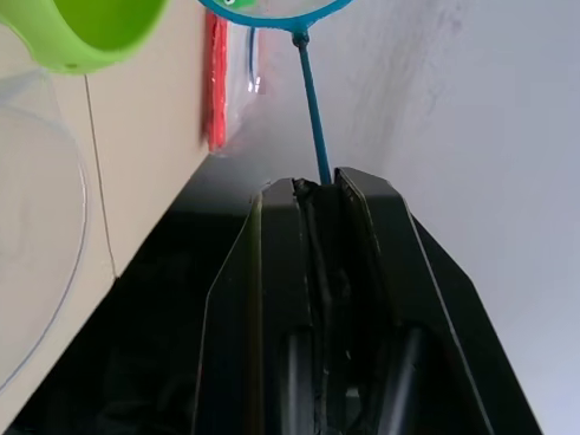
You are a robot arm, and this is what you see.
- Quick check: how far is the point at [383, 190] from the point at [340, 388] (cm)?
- 3 cm.
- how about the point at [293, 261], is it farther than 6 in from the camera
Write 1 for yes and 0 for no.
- 0
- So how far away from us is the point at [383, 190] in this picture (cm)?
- 8 cm.
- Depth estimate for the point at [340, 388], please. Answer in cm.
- 7 cm.
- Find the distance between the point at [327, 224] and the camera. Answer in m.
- 0.08 m.
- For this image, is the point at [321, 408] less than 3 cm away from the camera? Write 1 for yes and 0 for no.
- 0
